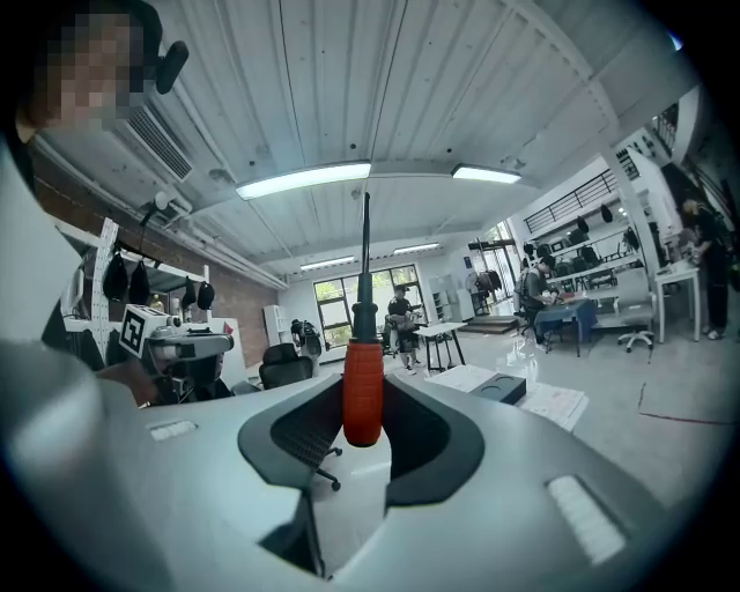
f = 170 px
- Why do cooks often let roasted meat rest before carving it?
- Resting helps the meat keep more of its juices when it is cut.
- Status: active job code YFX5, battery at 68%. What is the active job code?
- The active job code is YFX5.
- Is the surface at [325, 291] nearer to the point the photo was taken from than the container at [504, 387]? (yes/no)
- No.
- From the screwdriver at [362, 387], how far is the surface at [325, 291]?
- About 15.6 feet.
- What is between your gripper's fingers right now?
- A screwdriver.
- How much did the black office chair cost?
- Can't tell from a photo.
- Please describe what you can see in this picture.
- A gripper is in a bright, white-ceilinged workshop with tables, office chairs, windows and several people in the background.
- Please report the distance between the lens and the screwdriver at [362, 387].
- About 0.3 feet.
